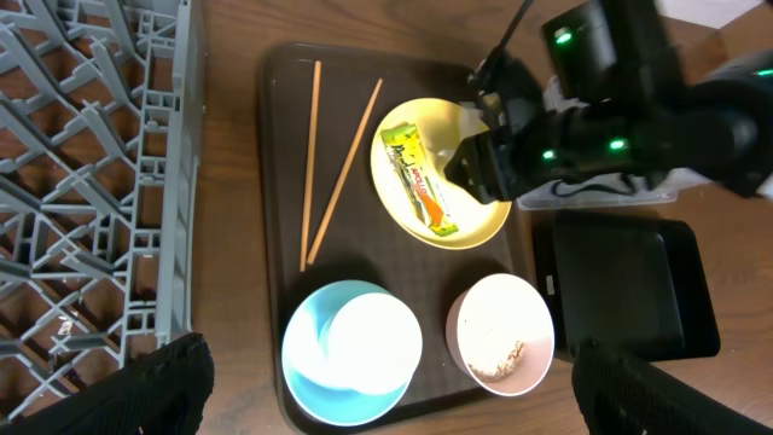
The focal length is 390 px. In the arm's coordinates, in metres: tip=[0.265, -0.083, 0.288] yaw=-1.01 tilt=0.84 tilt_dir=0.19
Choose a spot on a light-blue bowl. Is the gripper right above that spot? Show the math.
Light-blue bowl: pixel (336, 405)
Spot straight below the gripper: (265, 346)
Offset right in the image ≈ 0.063 m
Offset up in the image ≈ -0.049 m
Image right, in the arm's axes = (cos(yaw), sin(yaw)) = (cos(-1.01), sin(-1.01)) = (0.532, -0.847)
Image up, in the arm's axes = (-sin(yaw), cos(yaw)) = (0.847, 0.532)
Move = offset right × image right + offset up × image up = 0.063 × (0.532, -0.847) + (-0.049) × (0.847, 0.532) = (-0.008, -0.079) m
New position = tip + move = (0.265, -0.083) + (-0.008, -0.079) = (0.257, -0.162) m
Length of the move = √((-0.008)² + (-0.079)²) = 0.079 m
Lined up (within 0.02 m)? 0.079 ≥ 0.02, so no
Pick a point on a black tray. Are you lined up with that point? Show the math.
Black tray: pixel (371, 253)
Spot straight below the gripper: (265, 346)
Offset right in the image ≈ 0.099 m
Offset up in the image ≈ 0.096 m
Image right, in the arm's axes = (cos(yaw), sin(yaw)) = (cos(-1.01), sin(-1.01)) = (0.532, -0.847)
Image up, in the arm's axes = (-sin(yaw), cos(yaw)) = (0.847, 0.532)
Move = offset right × image right + offset up × image up = 0.099 × (0.532, -0.847) + 0.096 × (0.847, 0.532) = (0.134, -0.033) m
New position = tip + move = (0.265, -0.083) + (0.134, -0.033) = (0.399, -0.116) m
Length of the move = √(0.134² + (-0.033)²) = 0.138 m
Lined up (within 0.02 m)? 0.138 ≥ 0.02, so no
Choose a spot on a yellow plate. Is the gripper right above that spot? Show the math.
Yellow plate: pixel (447, 122)
Spot straight below the gripper: (265, 346)
Offset right in the image ≈ 0.192 m
Offset up in the image ≈ 0.270 m
Image right, in the arm's axes = (cos(yaw), sin(yaw)) = (cos(-1.01), sin(-1.01)) = (0.532, -0.847)
Image up, in the arm's axes = (-sin(yaw), cos(yaw)) = (0.847, 0.532)
Move = offset right × image right + offset up × image up = 0.192 × (0.532, -0.847) + 0.270 × (0.847, 0.532) = (0.331, -0.019) m
New position = tip + move = (0.265, -0.083) + (0.331, -0.019) = (0.596, -0.102) m
Length of the move = √(0.331² + (-0.019)²) = 0.332 m
Lined up (within 0.02 m)? 0.332 ≥ 0.02, so no
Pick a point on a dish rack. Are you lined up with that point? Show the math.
Dish rack: pixel (79, 261)
Spot straight below the gripper: (265, 346)
Offset right in the image ≈ -0.137 m
Offset up in the image ≈ 0.056 m
Image right, in the arm's axes = (cos(yaw), sin(yaw)) = (cos(-1.01), sin(-1.01)) = (0.532, -0.847)
Image up, in the arm's axes = (-sin(yaw), cos(yaw)) = (0.847, 0.532)
Move = offset right × image right + offset up × image up = -0.137 × (0.532, -0.847) + 0.056 × (0.847, 0.532) = (-0.025, 0.146) m
New position = tip + move = (0.265, -0.083) + (-0.025, 0.146) = (0.240, 0.063) m
Length of the move = √((-0.025)² + 0.146²) = 0.148 m
Lined up (within 0.02 m)? 0.148 ≥ 0.02, so no
